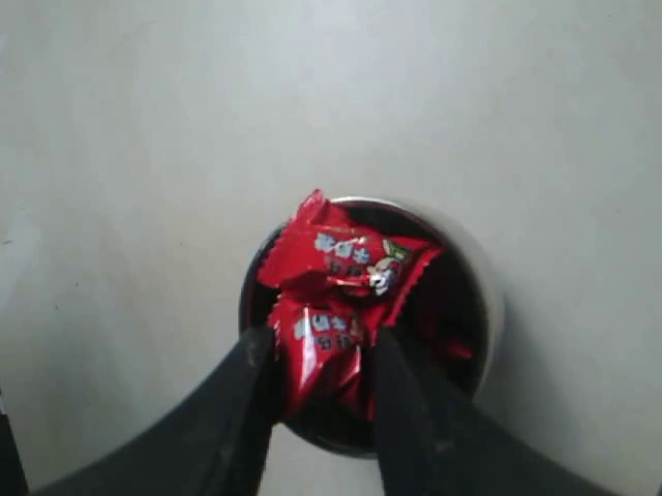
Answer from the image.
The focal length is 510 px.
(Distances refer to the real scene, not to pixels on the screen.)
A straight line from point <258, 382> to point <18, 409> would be 25 centimeters long.
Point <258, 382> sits 9 centimeters from the camera.
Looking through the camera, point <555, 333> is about 19 centimeters away.
